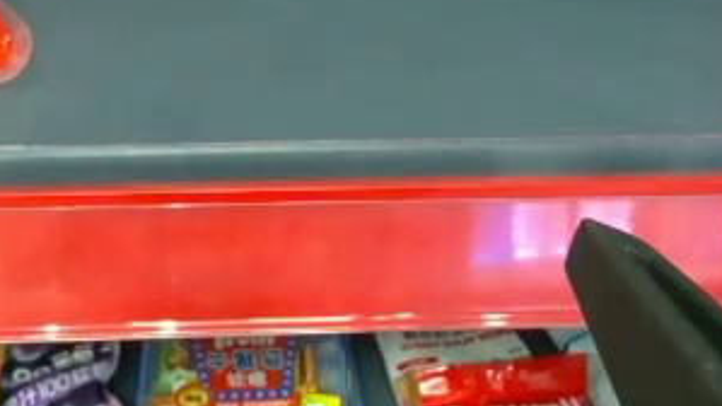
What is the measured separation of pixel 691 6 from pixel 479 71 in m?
0.07

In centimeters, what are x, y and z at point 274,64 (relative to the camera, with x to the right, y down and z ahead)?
(-2.3, -3.5, 20.4)

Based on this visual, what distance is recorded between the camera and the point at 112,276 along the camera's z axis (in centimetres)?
17.2

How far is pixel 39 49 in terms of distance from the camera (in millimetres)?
201

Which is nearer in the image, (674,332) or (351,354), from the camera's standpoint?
(674,332)

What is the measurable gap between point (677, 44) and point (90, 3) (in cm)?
15.7

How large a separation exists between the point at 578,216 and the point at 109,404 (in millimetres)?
368

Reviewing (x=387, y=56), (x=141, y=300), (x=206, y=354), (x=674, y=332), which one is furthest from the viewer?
(x=206, y=354)

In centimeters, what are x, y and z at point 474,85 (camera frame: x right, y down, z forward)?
(2.6, -2.8, 20.5)

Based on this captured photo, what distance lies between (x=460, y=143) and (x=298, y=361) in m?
0.34

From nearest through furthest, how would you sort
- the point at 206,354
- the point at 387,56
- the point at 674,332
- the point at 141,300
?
the point at 674,332, the point at 141,300, the point at 387,56, the point at 206,354

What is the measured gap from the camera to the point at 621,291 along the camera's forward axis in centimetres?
11.6

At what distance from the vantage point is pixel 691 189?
0.19 meters

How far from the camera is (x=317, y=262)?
17.9 centimetres

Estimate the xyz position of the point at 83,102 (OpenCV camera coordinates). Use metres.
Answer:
(-0.067, -0.024, 0.185)

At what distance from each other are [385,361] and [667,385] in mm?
442

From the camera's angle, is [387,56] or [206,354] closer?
[387,56]

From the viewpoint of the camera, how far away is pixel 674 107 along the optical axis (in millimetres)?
206

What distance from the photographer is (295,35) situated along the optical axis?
0.22 metres

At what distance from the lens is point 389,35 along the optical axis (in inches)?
8.68

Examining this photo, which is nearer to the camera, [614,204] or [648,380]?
[648,380]

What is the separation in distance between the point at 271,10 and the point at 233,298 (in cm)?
8.8

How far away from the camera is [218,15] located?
22.1 cm
